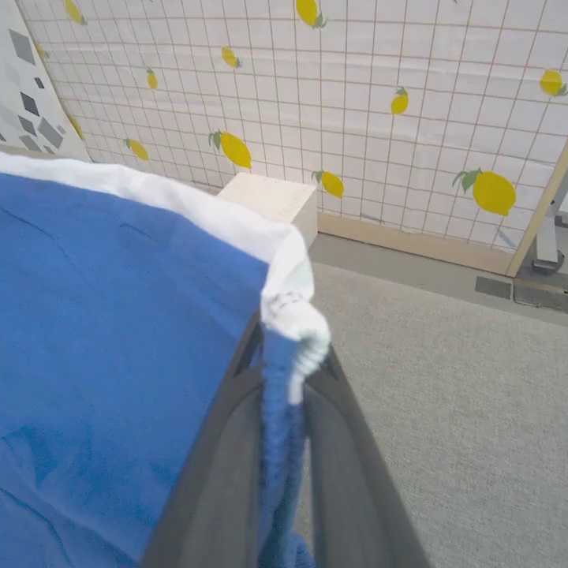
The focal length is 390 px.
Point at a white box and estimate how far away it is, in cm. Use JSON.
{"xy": [280, 199], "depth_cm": 91.0}
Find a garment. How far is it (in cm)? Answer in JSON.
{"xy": [62, 278], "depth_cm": 16.9}
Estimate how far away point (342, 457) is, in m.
0.063
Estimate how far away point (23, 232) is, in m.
0.168
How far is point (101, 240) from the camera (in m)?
0.155
